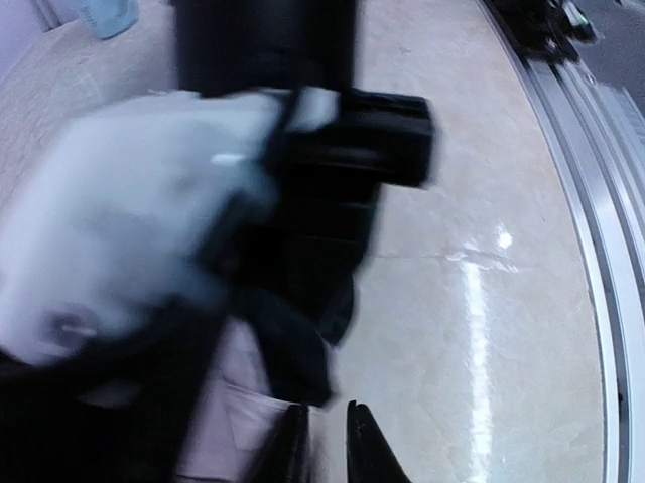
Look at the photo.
(1) what depth is the point at x=577, y=234 at
[cm]
Solution: The camera sees the point at x=577, y=234 at a depth of 17.4cm.
(2) What's the spatial distance between the point at x=524, y=46 and the point at x=112, y=93, in cm?
Solution: The point at x=524, y=46 and the point at x=112, y=93 are 38.6cm apart.
(3) Tell me the distance from the viewpoint to the point at x=524, y=46. [cm]
Solution: The estimated depth of the point at x=524, y=46 from the camera is 25.0cm.
(4) Next: the point at x=112, y=93 or the point at x=304, y=237, which is closer to the camera?
Solution: Between the point at x=112, y=93 and the point at x=304, y=237, the one more in the foreground is the point at x=304, y=237.
(5) Could you estimate how far the point at x=369, y=18 is from the camera, in cm?
Solution: From the viewpoint of this photo, the point at x=369, y=18 is 29.3cm away.
(6) Range to the point at x=516, y=461, in cm?
Solution: Measured from the camera, the point at x=516, y=461 is 12.6cm away.
(7) How far into the scene is the point at x=531, y=220, counting from the camera, in cm?
Solution: The point at x=531, y=220 lies at roughly 18.2cm from the camera.
